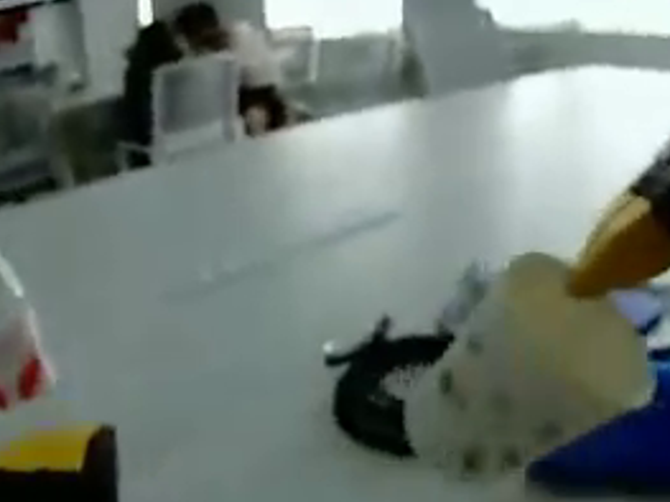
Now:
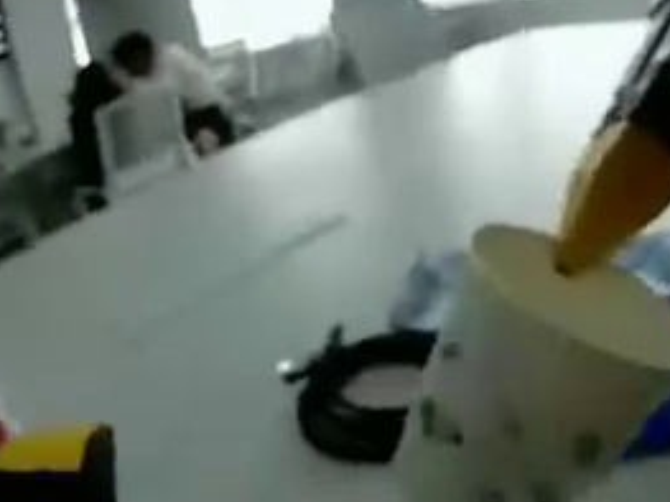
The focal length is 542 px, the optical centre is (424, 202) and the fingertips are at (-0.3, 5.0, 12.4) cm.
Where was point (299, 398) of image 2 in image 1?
[338, 382]
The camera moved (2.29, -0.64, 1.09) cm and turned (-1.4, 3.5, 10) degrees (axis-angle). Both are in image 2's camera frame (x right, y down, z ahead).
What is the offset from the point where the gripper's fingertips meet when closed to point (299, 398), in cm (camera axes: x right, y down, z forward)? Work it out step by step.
Same point in image 1: (338, 382)
Lens distortion: too large to triangulate
Depth ≈ 31.7 cm
Right of the camera ≈ -7.9 cm
Down from the camera ≈ 12.3 cm
From the fingertips = (right, down, depth) − fingertips = (-7.9, 12.3, 31.7) − (-0.3, 5.0, 12.4) = (-7.6, 7.3, 19.3) cm
Is that point where the fingertips would close? no
